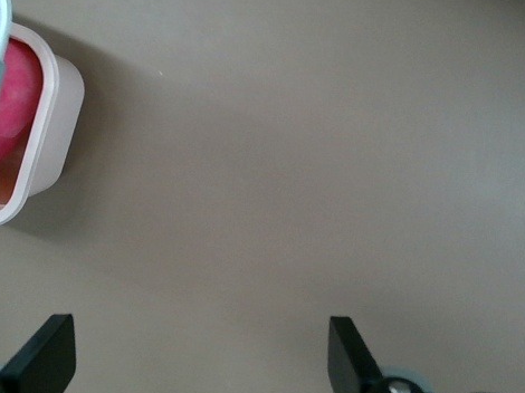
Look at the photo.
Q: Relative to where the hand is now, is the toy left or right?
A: left
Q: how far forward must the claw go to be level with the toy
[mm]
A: 299
